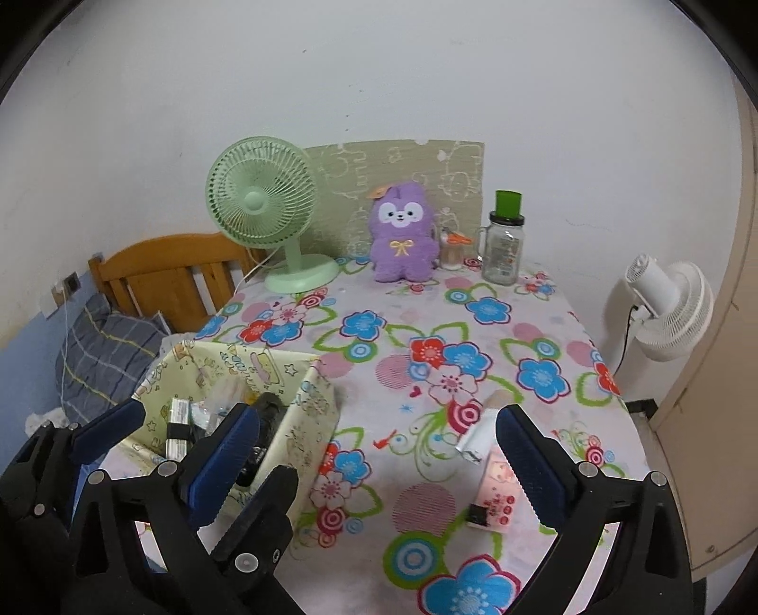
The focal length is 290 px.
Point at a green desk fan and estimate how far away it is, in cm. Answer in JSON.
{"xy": [261, 195], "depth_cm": 42.6}
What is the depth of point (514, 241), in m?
0.50
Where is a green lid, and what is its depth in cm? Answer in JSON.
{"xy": [506, 201], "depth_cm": 46.9}
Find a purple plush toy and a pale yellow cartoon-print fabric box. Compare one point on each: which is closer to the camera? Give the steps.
Purple plush toy: pixel (401, 221), depth ≈ 55.5 cm
Pale yellow cartoon-print fabric box: pixel (188, 372), depth ≈ 30.4 cm
Depths: 30.4 < 55.5
Closer to the camera: pale yellow cartoon-print fabric box
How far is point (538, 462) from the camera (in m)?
0.07
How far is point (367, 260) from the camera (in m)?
0.68
